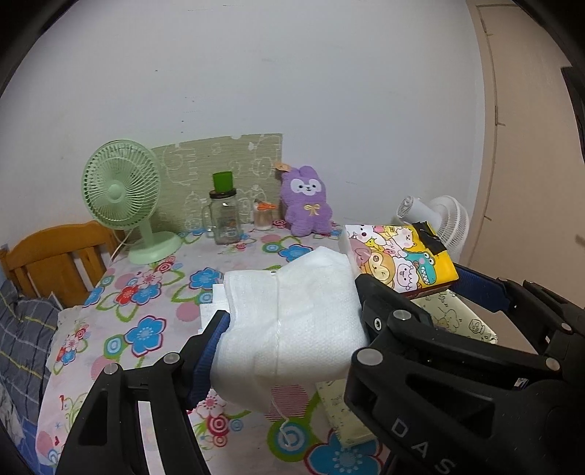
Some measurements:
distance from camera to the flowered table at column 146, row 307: 0.358 m
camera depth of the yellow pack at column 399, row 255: 0.127 m
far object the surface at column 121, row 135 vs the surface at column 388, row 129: The surface at column 388, row 129
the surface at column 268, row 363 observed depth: 0.082 m
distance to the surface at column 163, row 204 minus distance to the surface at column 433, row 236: 0.472 m
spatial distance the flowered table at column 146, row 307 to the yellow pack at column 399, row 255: 0.430 m
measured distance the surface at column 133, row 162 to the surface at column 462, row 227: 0.933 m
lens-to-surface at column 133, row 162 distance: 0.349 m
